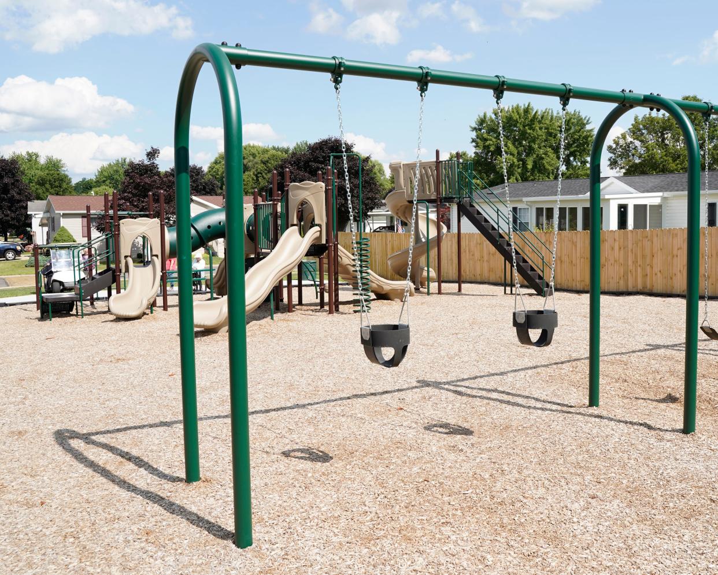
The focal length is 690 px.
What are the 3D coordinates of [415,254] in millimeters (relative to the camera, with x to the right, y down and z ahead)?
(1596, -941, 19438)

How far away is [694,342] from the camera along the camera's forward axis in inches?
224

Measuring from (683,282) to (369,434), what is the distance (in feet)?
46.7

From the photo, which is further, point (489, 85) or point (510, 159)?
point (510, 159)

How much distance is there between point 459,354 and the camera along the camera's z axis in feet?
31.4

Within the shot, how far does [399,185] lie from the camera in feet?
65.6

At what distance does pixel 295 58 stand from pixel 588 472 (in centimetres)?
354

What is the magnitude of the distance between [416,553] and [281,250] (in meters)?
10.6

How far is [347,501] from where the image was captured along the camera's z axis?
4.39 m

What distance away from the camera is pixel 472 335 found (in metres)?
11.3

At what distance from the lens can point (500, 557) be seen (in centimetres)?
358

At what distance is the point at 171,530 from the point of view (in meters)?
4.01

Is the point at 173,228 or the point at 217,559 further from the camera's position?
the point at 173,228

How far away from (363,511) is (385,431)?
1716mm

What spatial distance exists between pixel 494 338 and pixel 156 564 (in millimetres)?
8093

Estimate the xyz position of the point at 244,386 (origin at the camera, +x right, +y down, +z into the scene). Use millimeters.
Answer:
(-643, 552, 3846)

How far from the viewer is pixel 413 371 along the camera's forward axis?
851 centimetres

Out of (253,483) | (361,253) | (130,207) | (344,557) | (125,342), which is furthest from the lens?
(130,207)

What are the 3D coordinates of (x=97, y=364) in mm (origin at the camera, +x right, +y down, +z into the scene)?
(-3662, 1081, 9609)

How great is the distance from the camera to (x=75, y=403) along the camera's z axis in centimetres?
732

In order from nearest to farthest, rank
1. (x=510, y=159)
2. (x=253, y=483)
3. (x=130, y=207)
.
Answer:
(x=253, y=483) → (x=130, y=207) → (x=510, y=159)

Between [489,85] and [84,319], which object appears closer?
[489,85]

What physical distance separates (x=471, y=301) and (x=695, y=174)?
11395mm
